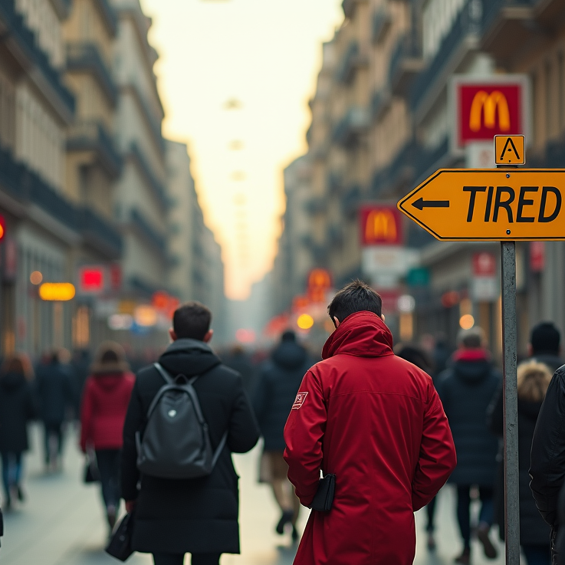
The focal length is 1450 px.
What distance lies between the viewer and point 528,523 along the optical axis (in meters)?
8.58

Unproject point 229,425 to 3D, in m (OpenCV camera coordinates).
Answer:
(-0.27, 0.74, 7.52)

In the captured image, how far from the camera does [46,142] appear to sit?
158 feet

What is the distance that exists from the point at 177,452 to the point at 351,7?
7096 centimetres

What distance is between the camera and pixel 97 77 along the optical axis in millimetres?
61770

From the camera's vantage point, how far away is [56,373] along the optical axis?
22810 mm

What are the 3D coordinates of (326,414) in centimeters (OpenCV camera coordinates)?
(17, 52, 567)

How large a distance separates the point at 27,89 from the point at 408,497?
38.8 m

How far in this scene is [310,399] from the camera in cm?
564

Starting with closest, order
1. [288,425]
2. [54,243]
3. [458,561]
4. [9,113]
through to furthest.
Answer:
[288,425] → [458,561] → [9,113] → [54,243]

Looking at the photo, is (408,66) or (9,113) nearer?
(9,113)

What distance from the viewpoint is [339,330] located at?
5.86 m

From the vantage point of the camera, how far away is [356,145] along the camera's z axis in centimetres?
7805

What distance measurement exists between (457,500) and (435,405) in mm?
6787

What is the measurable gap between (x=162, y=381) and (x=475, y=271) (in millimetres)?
21348

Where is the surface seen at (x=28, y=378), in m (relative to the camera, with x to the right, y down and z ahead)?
(-3.13, 1.18, 17.89)

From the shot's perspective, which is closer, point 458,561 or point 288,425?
point 288,425

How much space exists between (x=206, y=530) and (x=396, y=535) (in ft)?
6.39

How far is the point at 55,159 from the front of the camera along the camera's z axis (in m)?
51.0

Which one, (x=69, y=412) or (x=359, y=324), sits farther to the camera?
(x=69, y=412)

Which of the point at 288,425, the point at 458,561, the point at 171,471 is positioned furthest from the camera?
the point at 458,561

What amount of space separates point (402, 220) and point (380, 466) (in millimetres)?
36436

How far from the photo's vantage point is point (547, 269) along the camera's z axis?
30.9 meters
